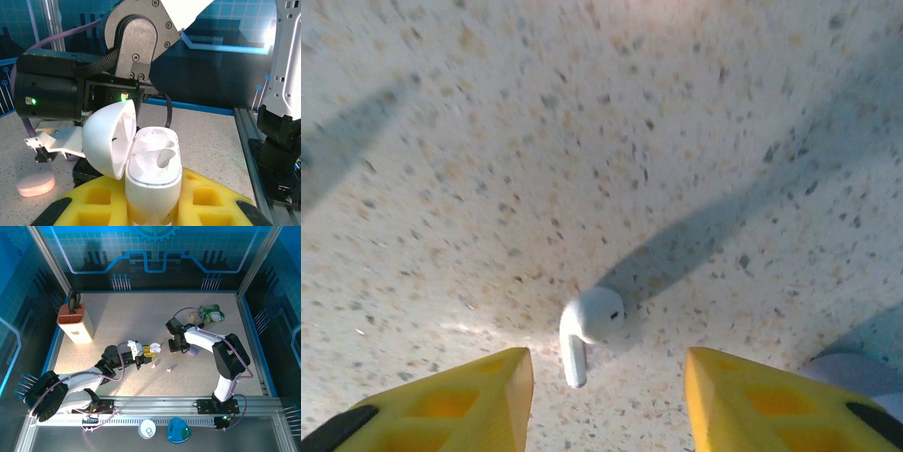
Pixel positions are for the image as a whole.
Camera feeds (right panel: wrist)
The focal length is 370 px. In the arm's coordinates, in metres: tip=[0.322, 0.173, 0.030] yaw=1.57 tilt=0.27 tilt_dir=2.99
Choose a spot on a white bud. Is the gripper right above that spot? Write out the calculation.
White bud: at (588, 326)
Going straight down, the gripper lands at: (607, 343)
Offset right in the picture ~ -0.005 m
Offset up in the picture ~ 0.007 m
Picture right, in the arm's axes = (cos(yaw), sin(yaw)) = (cos(1.57), sin(1.57)) = (0.001, 1.000)
Picture up, in the arm's axes = (-sin(yaw), cos(yaw)) = (-1.000, 0.001)
Move = offset right * picture right + offset up * picture up = -0.005 * (0.001, 1.000) + 0.007 * (-1.000, 0.001) = (-0.007, -0.005) m
Target = tip + move = (0.322, 0.173) + (-0.007, -0.005) = (0.315, 0.168) m
Distance to move = sqrt((-0.007)**2 + (-0.005)**2) = 0.009 m
Lined up (within 0.02 m)? 0.009 < 0.02, so yes
